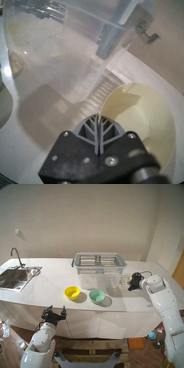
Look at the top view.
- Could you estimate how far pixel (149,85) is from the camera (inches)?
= 17.3
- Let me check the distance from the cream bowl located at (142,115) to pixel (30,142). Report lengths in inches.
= 9.0
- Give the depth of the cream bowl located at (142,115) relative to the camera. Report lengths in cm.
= 18.8
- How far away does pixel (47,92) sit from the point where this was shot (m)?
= 0.235
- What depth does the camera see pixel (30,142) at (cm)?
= 15.9
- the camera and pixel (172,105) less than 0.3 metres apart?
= No
